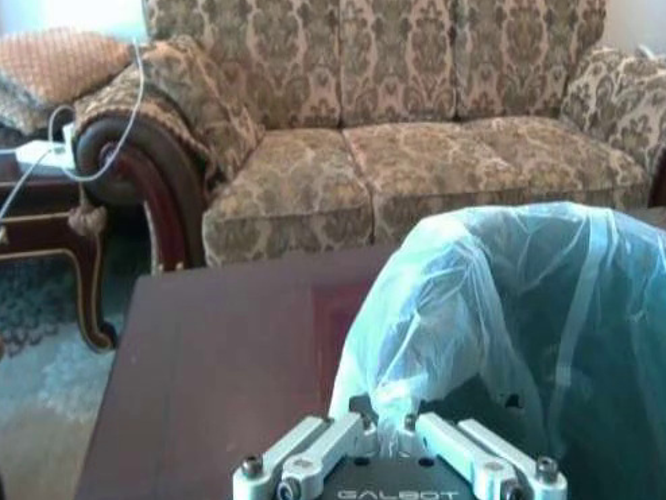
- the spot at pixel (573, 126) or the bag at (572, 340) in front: bag at (572, 340)
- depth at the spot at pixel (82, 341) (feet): 5
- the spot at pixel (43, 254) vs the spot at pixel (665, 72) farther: spot at pixel (665, 72)
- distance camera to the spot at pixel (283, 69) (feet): 6
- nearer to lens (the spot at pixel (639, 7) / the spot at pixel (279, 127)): spot at pixel (279, 127)
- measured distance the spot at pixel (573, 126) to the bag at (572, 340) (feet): 6
